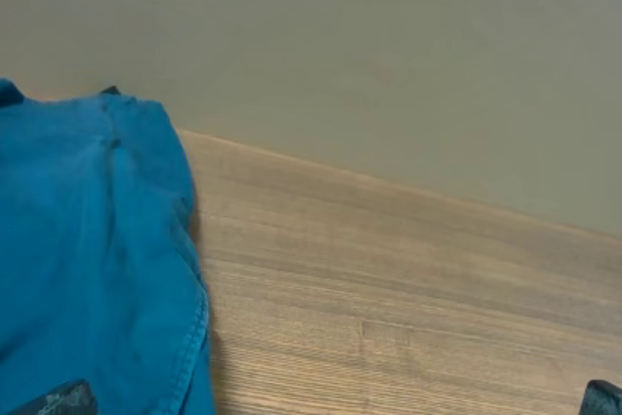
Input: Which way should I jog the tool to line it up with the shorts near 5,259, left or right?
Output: left
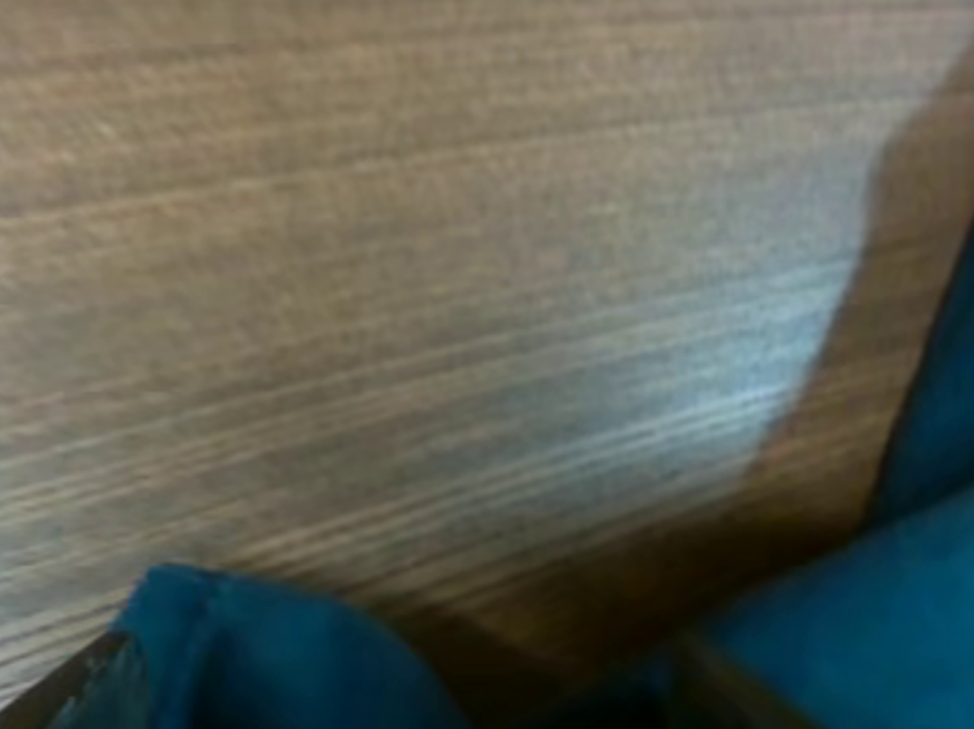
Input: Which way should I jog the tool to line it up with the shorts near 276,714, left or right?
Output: left
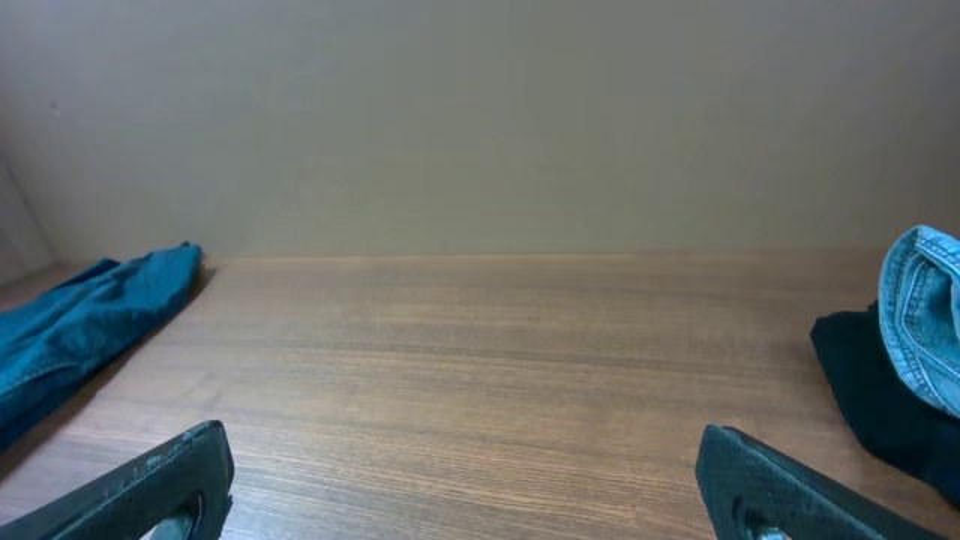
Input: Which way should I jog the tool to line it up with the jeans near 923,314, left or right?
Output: right
